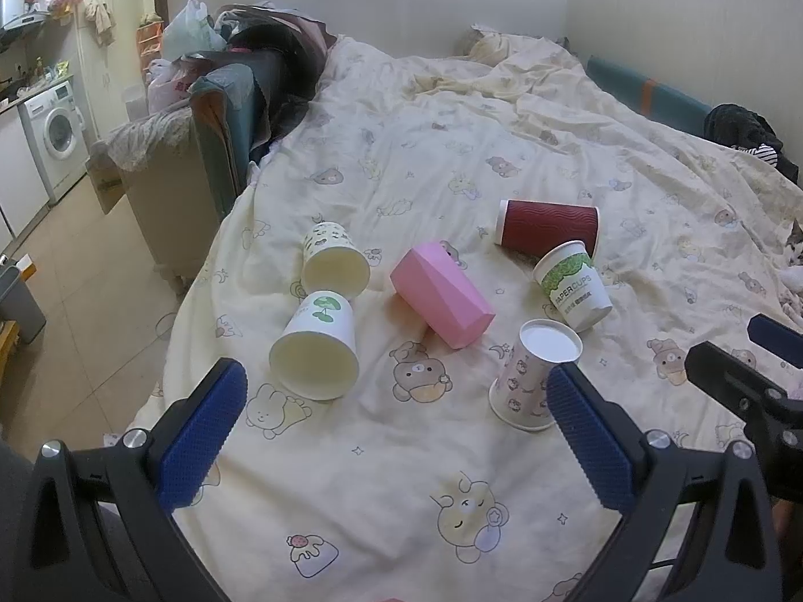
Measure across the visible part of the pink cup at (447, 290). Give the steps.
True size ~ 5.8 cm
Edges: (421, 316), (465, 274)
Apparent size = sqrt((465 - 421)**2 + (316 - 274)**2) = 61 px
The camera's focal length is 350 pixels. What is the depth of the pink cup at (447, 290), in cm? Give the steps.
Distance from the camera = focal length * true size / apparent size = 350 * 5.8 / 61 = 33.3 cm
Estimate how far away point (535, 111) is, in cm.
92.7
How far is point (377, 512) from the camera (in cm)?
18.1
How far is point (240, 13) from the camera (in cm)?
101.7
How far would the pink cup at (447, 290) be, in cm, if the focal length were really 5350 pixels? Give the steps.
Distance from the camera = focal length * true size / apparent size = 5350 * 5.8 / 61 = 508.7 cm
